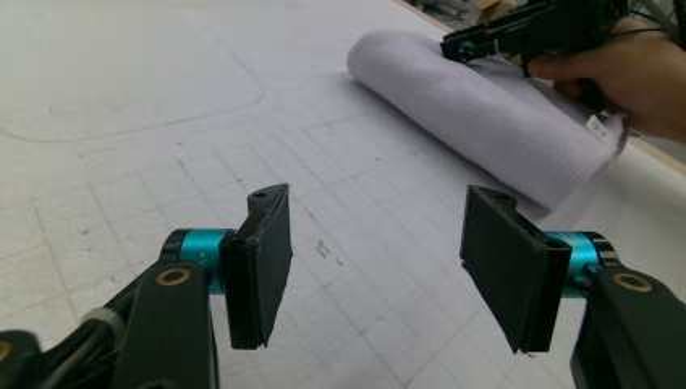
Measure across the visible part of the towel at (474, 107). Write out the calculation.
Actual size ~ 18.4 cm
Edges: (353, 47), (596, 169)
Size in pixels = sqrt((596 - 353)**2 + (169 - 47)**2) = 272 px
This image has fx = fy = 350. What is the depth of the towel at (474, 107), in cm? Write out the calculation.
Distance = focal length * actual size / size in pixels = 350 * 18.4 / 272 = 23.7 cm
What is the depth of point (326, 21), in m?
0.375
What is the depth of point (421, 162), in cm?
23.5
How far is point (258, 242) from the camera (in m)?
0.071
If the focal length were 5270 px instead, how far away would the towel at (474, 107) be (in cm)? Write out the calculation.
Distance = focal length * actual size / size in pixels = 5270 * 18.4 / 272 = 356.5 cm
